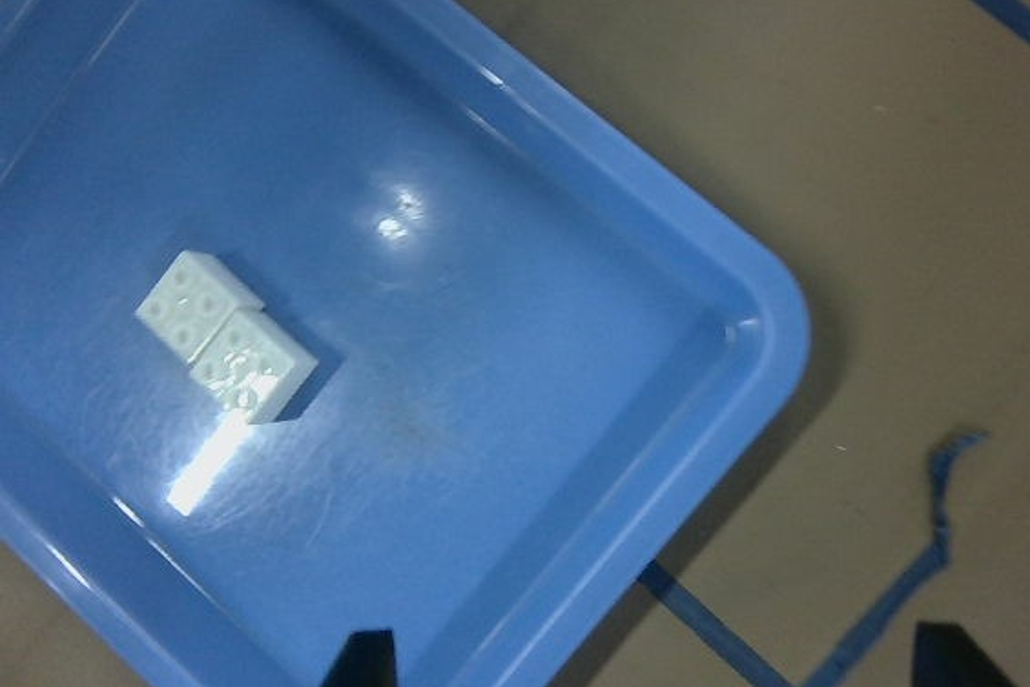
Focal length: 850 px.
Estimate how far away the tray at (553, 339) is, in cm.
31.7
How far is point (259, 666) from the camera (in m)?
0.334
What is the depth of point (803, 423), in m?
0.308
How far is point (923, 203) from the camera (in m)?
0.303
